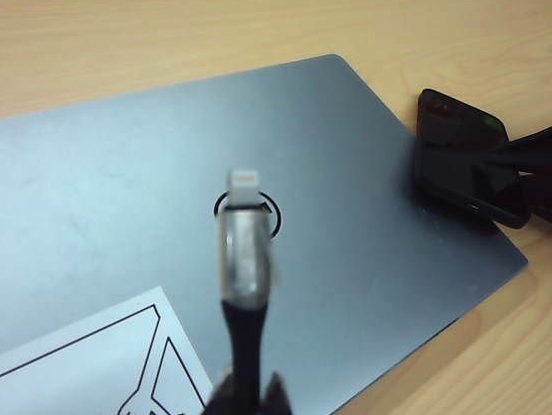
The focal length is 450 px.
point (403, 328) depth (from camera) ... 252 mm
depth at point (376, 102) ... 366 mm
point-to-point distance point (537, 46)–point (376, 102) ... 322 mm
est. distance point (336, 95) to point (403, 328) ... 190 mm
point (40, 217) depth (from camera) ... 236 mm
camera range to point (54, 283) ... 218 mm
